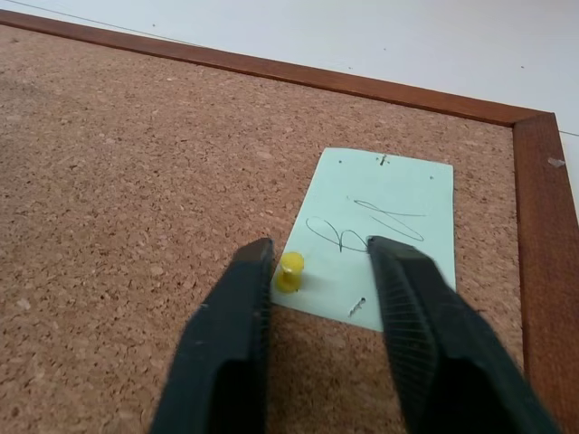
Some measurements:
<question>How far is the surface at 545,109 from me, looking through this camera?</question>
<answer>0.195 m.</answer>
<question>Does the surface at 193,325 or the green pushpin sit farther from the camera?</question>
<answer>I don't see any green pushpin in this image.</answer>
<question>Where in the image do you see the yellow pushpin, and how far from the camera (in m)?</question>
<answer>289,269, 0.091 m</answer>
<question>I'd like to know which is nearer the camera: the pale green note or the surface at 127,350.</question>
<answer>The surface at 127,350.</answer>
